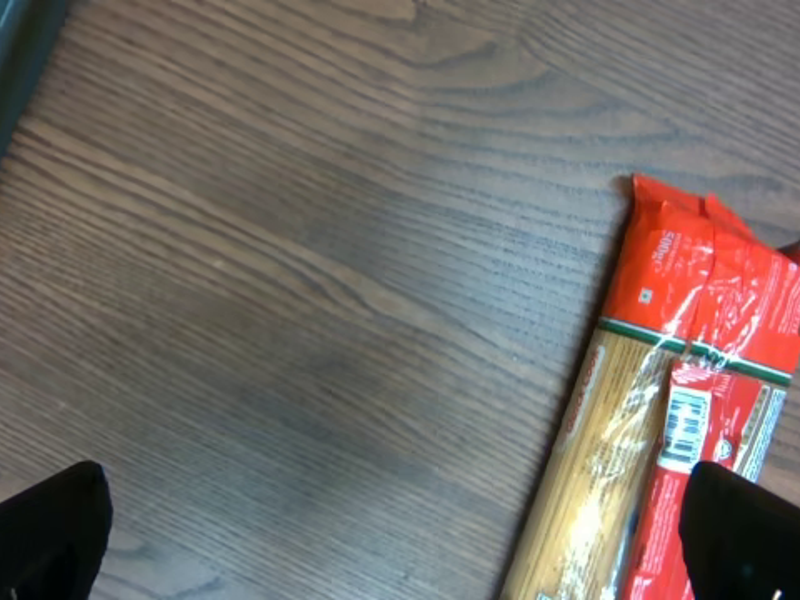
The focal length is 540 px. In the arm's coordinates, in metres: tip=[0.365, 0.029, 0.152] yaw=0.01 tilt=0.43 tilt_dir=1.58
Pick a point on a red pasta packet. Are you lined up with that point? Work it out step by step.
Red pasta packet: pixel (727, 289)
Spot straight below the gripper: (386, 366)
Gap right in the image: about 0.136 m
Gap up in the image: about 0.038 m
Image right, in the arm's axes = (cos(yaw), sin(yaw)) = (cos(0.01), sin(0.01)) = (1.000, 0.010)
Image up, in the arm's axes = (-sin(yaw), cos(yaw)) = (-0.010, 1.000)
Move = gap right * image right + gap up * image up = 0.136 * (1.000, 0.010) + 0.038 * (-0.010, 1.000) = (0.136, 0.039) m
New position = tip + move = (0.365, 0.029) + (0.136, 0.039) = (0.501, 0.068) m
Length of the move = sqrt(0.136^2 + 0.039^2) = 0.141 m
Lined up (within 0.02 m)? 0.141 >= 0.02, so no
